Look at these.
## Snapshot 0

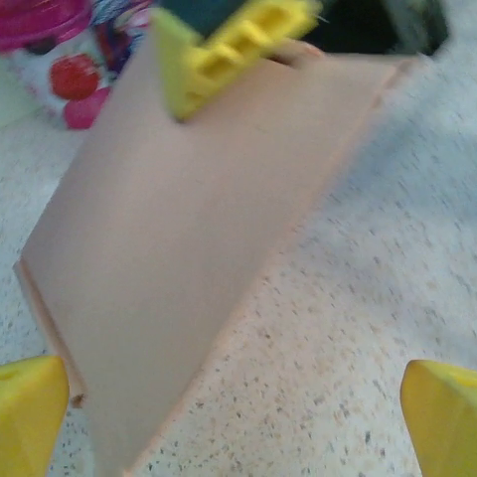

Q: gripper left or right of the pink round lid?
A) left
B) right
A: B) right
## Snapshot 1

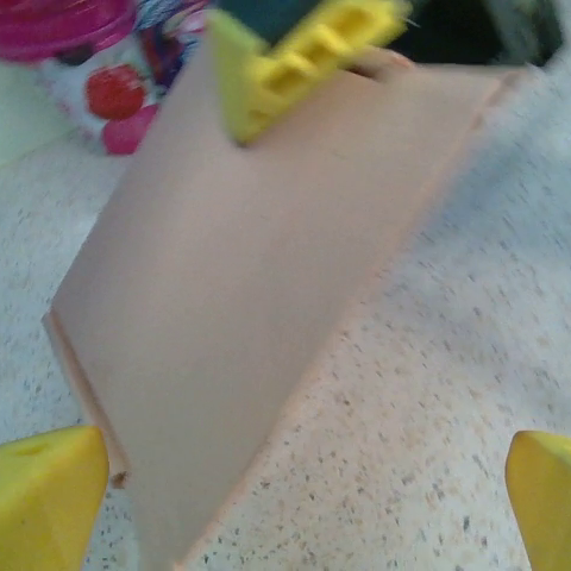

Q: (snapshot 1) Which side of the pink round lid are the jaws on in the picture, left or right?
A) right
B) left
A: A) right
